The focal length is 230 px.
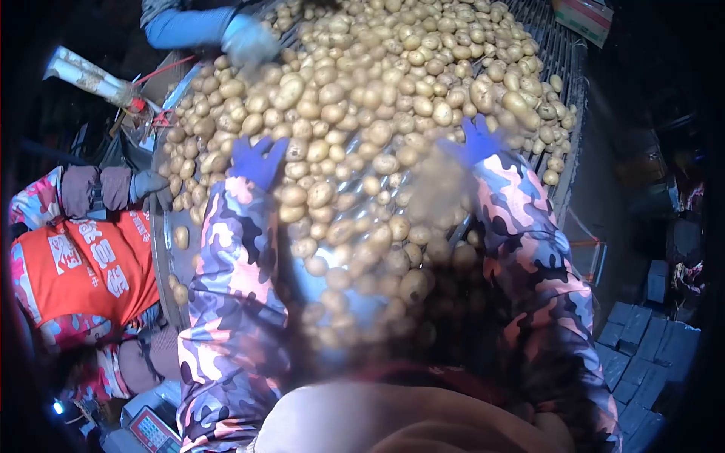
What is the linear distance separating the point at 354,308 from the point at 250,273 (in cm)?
24.2

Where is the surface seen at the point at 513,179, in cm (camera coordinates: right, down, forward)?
(21.2, -7.4, 28.3)

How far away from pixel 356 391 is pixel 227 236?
0.788 ft

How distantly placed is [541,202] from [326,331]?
0.444 metres

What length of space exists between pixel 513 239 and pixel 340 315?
341 millimetres

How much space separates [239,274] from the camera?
259 millimetres

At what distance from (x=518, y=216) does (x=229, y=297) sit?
1.253ft

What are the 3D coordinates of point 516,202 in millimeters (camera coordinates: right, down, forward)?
(205, -40, 270)

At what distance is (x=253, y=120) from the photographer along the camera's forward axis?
1.223ft

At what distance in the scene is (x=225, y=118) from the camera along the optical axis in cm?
37.8

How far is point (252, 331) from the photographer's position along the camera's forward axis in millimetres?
235

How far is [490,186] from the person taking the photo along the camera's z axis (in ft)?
0.993

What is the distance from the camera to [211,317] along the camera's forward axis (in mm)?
228

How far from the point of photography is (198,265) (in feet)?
0.908

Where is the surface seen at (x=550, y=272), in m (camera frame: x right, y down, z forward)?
(0.231, 0.052, 0.222)

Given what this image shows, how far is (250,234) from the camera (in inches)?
11.34

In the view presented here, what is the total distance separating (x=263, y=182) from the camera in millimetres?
339

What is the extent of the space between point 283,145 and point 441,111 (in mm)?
294
